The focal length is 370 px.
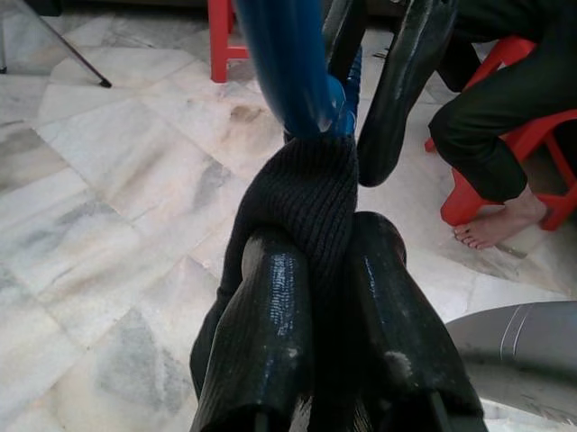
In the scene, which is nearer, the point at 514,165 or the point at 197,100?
the point at 514,165

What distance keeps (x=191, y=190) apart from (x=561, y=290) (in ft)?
3.45

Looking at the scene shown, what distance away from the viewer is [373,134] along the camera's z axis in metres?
0.10

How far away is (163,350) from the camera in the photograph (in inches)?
32.62

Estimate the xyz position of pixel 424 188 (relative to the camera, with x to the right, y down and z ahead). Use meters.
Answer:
(0.414, -0.085, 1.149)

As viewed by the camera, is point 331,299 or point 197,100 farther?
point 197,100

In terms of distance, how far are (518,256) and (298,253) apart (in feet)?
3.77

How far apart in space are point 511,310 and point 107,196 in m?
1.01

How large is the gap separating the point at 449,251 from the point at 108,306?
901 mm

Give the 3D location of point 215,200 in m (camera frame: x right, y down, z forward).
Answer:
(-0.220, -0.044, 1.050)

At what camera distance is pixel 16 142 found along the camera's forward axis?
1.13 m

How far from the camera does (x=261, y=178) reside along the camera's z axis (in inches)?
3.53

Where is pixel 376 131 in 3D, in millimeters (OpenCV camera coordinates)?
(22, -22, 97)

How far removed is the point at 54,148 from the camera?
1124 millimetres

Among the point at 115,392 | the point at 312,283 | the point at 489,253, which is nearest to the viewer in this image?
the point at 312,283

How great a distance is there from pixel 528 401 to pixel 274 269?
14.18 inches

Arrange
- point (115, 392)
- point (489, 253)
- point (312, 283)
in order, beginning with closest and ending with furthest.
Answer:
1. point (312, 283)
2. point (115, 392)
3. point (489, 253)

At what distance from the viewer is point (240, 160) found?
44.66 inches

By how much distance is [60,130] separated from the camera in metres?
1.17

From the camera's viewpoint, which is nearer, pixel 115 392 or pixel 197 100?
pixel 115 392

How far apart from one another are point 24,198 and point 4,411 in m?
0.55

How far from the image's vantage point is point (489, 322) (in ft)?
1.17

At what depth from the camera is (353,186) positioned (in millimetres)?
82
